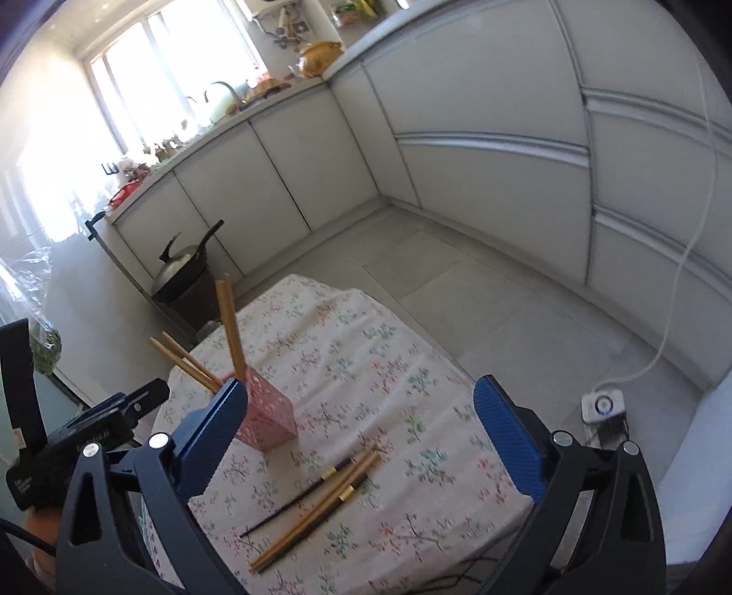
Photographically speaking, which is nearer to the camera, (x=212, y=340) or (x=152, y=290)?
(x=212, y=340)

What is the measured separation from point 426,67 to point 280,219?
3.160 feet

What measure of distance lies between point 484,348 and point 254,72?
1923 millimetres

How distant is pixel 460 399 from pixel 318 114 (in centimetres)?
129.1

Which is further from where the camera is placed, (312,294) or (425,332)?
(425,332)

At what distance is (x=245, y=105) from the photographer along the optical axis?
1138mm

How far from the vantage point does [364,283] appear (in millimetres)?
1036

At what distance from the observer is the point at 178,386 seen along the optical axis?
547 mm

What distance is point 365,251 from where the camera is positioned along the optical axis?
3.974 ft

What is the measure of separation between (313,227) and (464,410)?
48.83 inches

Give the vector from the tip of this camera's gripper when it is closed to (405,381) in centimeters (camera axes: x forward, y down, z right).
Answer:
(22.1, 6.5, 5.5)

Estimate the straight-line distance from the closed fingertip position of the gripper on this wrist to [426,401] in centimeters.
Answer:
21.8

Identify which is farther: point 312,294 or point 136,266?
point 136,266

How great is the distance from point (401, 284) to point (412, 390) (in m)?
0.629

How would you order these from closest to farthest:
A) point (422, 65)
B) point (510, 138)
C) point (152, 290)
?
1. point (510, 138)
2. point (422, 65)
3. point (152, 290)

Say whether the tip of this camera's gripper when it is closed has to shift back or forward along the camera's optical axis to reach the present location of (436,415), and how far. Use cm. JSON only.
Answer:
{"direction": "forward", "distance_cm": 17.1}

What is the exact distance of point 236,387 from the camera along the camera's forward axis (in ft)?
0.325

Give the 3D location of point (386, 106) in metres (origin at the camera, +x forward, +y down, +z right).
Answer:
(0.799, -0.676, 0.086)

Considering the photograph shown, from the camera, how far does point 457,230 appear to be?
103.5 centimetres

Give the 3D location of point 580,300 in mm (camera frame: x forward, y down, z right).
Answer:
(581, -6, 577)

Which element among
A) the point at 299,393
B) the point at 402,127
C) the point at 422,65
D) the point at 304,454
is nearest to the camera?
the point at 304,454

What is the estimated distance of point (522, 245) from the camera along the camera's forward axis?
66.2cm

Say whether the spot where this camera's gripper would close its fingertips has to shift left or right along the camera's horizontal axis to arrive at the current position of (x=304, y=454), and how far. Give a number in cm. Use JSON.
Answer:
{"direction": "left", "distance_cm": 7.7}

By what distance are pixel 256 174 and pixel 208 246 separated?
1.326 ft

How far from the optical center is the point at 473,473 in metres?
0.231

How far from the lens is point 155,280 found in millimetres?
937

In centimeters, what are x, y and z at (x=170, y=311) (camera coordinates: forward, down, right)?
(101.6, 3.6, -82.6)
